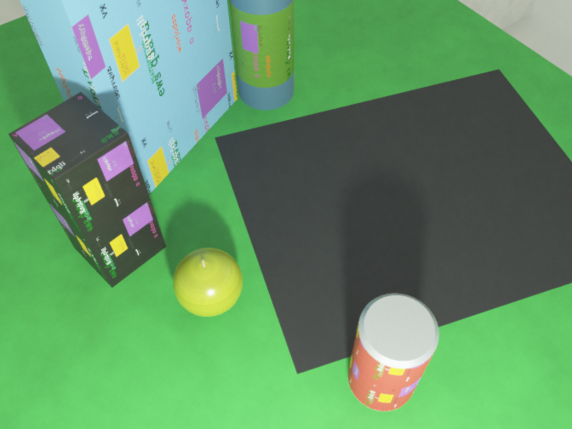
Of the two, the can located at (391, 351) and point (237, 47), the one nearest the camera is the can located at (391, 351).
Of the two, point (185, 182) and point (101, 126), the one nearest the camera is point (101, 126).
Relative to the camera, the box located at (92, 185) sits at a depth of 20 inches.
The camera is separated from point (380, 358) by 18 inches.
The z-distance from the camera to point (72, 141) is 20 inches.
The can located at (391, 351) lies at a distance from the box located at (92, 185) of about 11 inches.
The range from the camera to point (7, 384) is 23 inches.
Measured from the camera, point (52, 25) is 20 inches away.
